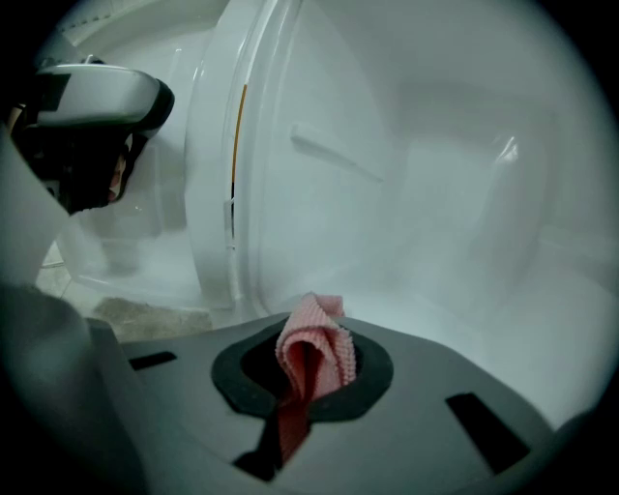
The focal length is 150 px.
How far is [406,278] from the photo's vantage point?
0.552ft

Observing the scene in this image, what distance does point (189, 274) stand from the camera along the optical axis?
0.14m

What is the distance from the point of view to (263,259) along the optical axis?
11.8 cm

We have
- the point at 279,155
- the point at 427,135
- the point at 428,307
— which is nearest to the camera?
the point at 279,155

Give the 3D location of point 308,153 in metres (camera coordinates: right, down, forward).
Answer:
(-0.001, -0.067, 0.098)

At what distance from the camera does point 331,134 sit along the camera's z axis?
0.10m

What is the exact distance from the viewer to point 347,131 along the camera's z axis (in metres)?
0.11

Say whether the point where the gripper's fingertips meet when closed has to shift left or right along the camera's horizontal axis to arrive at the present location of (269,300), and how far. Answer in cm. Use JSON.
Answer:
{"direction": "left", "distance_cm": 3.2}

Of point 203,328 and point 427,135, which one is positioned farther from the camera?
point 203,328

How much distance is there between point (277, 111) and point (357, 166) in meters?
0.09

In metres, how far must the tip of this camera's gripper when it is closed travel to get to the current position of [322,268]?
0.07

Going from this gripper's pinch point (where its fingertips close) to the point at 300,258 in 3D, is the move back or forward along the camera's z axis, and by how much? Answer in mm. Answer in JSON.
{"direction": "forward", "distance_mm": 34}

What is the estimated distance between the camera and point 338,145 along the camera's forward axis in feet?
0.36

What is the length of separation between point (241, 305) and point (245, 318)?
0.057ft

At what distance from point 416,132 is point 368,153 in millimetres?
75

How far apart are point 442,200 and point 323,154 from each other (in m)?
0.14

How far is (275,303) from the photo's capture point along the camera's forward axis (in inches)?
5.23

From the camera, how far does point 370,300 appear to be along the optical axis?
15.8cm

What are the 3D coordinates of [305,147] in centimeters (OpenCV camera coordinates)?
(-0.3, -7.0, 9.5)

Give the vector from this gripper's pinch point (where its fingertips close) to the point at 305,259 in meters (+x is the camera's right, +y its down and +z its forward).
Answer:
(0.003, -0.036, 0.039)

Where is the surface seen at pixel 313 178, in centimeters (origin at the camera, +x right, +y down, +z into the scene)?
(0.3, -5.2, 11.1)

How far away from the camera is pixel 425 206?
14.0cm

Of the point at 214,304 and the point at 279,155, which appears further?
the point at 214,304

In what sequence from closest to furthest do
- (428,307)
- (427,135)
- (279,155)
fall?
(279,155) → (427,135) → (428,307)

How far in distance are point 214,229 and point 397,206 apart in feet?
0.66

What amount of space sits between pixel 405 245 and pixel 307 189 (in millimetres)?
143

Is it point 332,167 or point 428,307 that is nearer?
point 332,167
